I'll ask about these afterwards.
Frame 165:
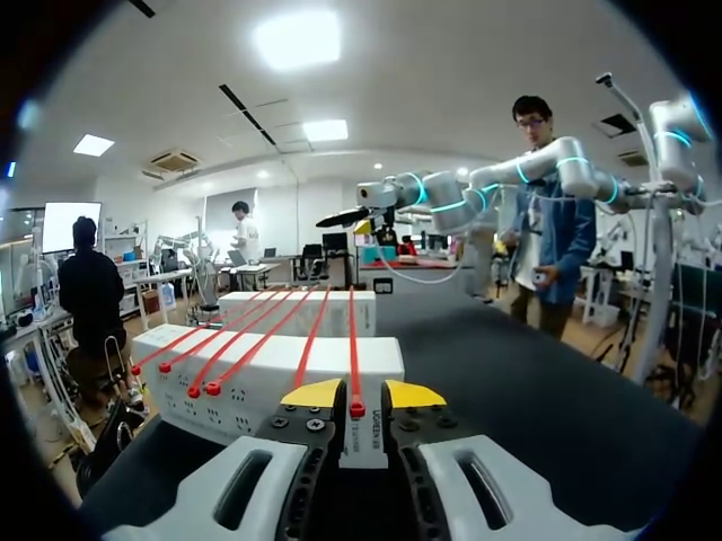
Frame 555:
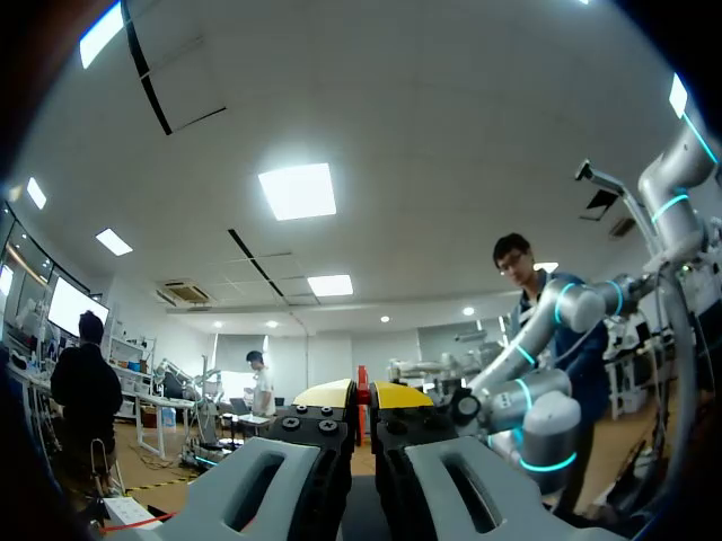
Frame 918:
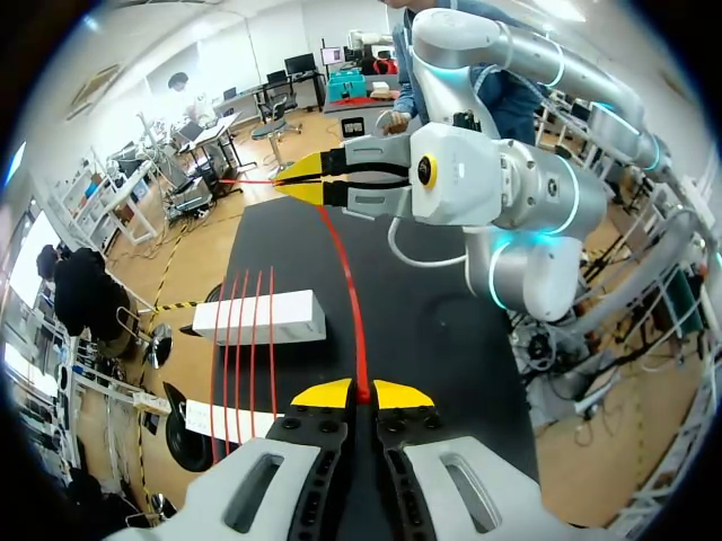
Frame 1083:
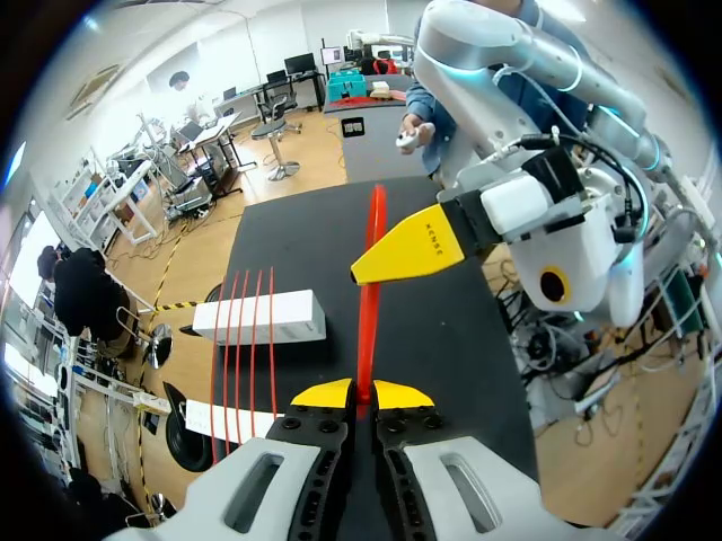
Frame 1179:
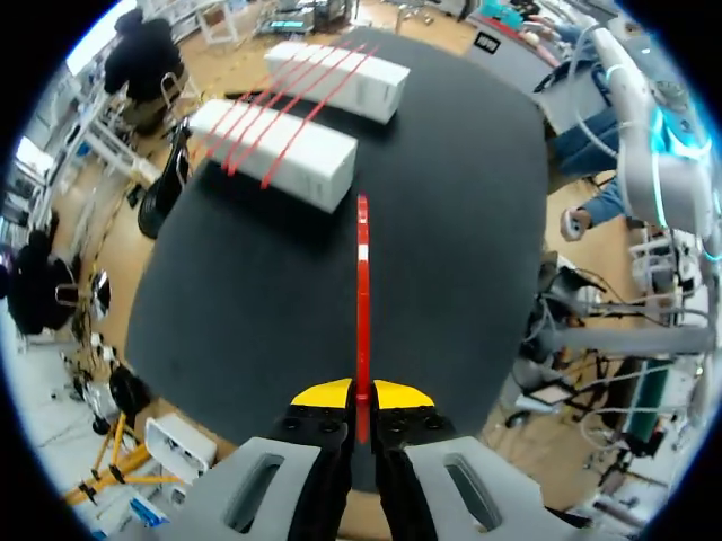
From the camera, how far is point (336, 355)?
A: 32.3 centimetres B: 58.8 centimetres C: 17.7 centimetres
A

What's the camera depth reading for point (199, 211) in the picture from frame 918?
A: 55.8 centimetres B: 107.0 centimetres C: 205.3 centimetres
C

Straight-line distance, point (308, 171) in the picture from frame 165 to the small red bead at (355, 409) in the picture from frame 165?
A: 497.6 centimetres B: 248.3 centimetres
A

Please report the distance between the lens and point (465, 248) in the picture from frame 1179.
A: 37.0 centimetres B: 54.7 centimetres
A

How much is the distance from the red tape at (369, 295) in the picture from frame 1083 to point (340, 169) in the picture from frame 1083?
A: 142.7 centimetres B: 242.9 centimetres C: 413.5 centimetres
B

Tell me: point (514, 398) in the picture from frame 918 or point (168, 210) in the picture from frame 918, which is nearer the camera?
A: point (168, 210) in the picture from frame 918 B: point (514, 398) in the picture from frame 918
B

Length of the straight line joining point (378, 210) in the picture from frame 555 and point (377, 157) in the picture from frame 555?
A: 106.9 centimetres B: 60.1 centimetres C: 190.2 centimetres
B

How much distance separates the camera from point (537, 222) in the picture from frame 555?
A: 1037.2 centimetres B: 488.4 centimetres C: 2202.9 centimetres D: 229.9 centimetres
D

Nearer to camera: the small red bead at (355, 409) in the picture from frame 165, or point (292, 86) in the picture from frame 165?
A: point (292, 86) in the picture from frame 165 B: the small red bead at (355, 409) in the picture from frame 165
B

